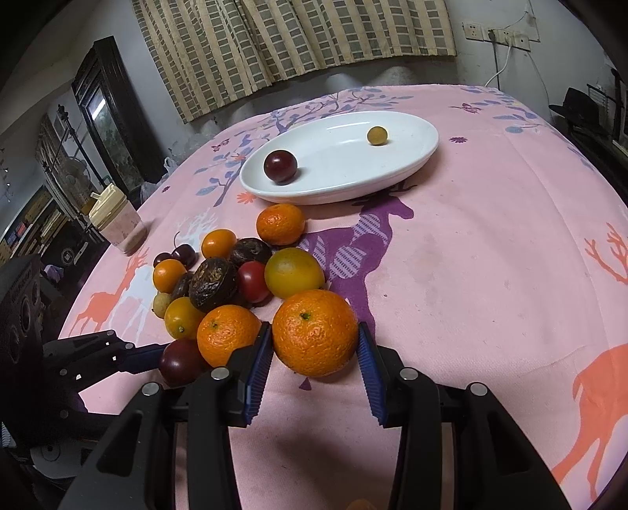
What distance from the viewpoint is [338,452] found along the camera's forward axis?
0.321 feet

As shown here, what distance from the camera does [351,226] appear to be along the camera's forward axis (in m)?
0.206

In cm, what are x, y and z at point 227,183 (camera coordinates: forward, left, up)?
(36.8, 14.7, 13.9)

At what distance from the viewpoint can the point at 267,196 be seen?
22.5 cm

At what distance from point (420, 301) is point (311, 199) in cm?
12.8

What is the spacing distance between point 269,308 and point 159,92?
1.682 meters

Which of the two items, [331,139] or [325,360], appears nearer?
[325,360]

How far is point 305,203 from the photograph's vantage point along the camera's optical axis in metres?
0.222

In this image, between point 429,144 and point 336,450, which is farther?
point 429,144

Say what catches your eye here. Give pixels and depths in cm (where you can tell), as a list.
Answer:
- white oval ceramic dish (416, 156)
- bumpy orange mandarin (315, 333): 10.1 cm
- small yellowish-tan round fruit (376, 135): 28.3 cm
- dark red plum (280, 166): 26.7 cm

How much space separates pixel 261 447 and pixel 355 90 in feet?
2.417

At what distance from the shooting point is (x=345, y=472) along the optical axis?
8.9 centimetres

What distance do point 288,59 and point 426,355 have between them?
42.22 inches

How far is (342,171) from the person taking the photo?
27.0cm

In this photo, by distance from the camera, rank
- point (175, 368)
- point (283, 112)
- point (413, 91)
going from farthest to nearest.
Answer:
point (283, 112)
point (413, 91)
point (175, 368)

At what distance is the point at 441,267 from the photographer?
15.2 centimetres

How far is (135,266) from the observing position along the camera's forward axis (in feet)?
0.987

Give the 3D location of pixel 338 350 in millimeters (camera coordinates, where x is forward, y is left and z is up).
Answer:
(102, -10, -37)
